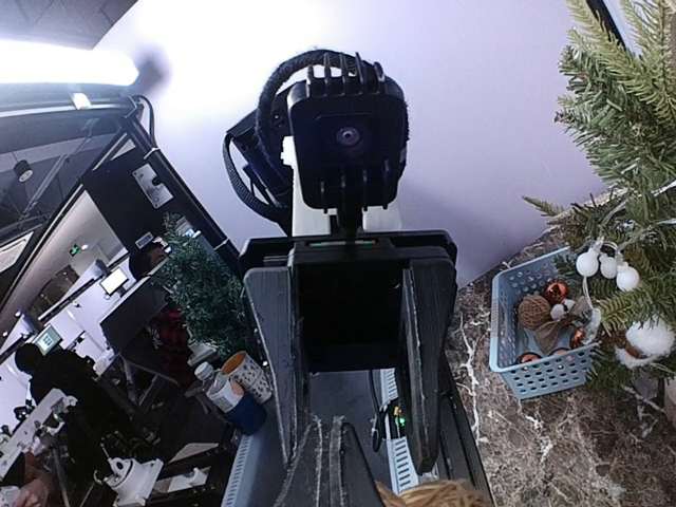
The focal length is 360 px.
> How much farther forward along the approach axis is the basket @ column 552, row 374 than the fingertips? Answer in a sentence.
Moving straight along its axis, the tool tip reaches the level of the basket after 20.9 centimeters.
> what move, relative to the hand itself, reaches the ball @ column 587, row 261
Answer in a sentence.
For the tool tip to get to the ball @ column 587, row 261, move it 16.1 centimeters to the right, 0.3 centimeters up and 10.5 centimeters forward.
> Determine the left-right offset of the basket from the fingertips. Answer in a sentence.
The lateral offset of the basket from the gripper fingertips is 27.5 centimeters to the right.
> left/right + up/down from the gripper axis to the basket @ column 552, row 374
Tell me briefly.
It's 27.5 centimeters to the right and 20.5 centimeters down.
